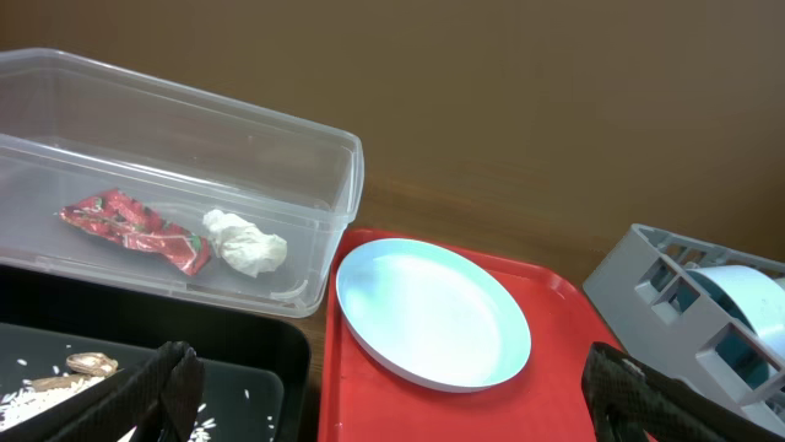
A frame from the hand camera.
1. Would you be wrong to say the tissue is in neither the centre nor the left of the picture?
yes
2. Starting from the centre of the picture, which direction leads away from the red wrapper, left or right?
right
